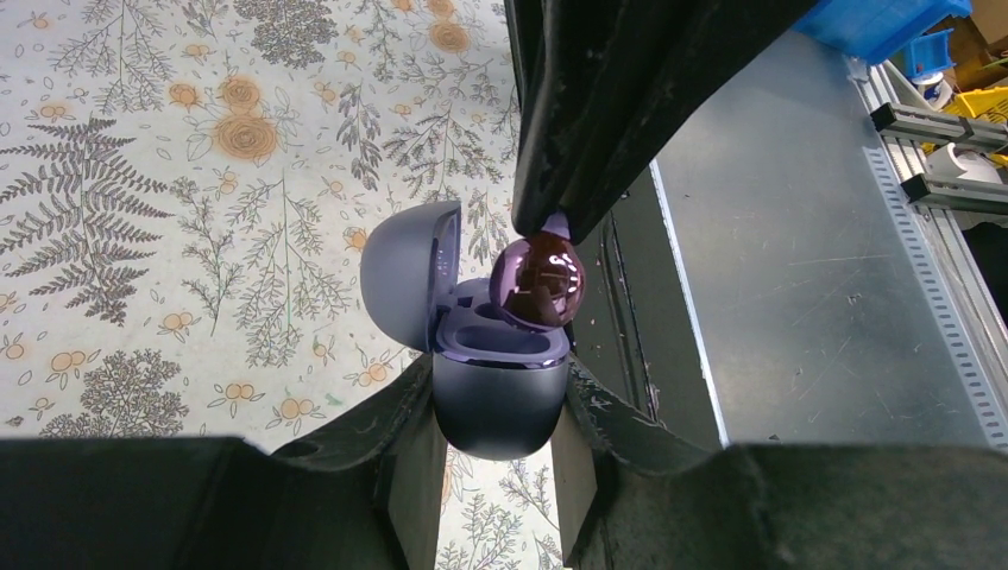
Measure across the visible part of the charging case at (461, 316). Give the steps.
True size ≈ 5.6 cm
Edges: (397, 213), (543, 446)
Size in the image = √((543 − 397)² + (446 − 213)²) = 275 px
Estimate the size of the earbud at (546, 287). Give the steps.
True size ≈ 1.9 cm
Edges: (515, 241), (569, 321)
Size in the image = √((569 − 515)² + (321 − 241)²) = 97 px
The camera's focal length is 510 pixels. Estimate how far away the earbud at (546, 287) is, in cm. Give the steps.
Depth = focal length × true size / size in the image = 510 × 1.9 / 97 = 10.0 cm
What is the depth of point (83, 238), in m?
0.33
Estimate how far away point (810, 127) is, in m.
0.63
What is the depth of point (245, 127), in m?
0.40
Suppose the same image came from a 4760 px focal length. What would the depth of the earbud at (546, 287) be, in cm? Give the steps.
Depth = focal length × true size / size in the image = 4760 × 1.9 / 97 = 93.2 cm
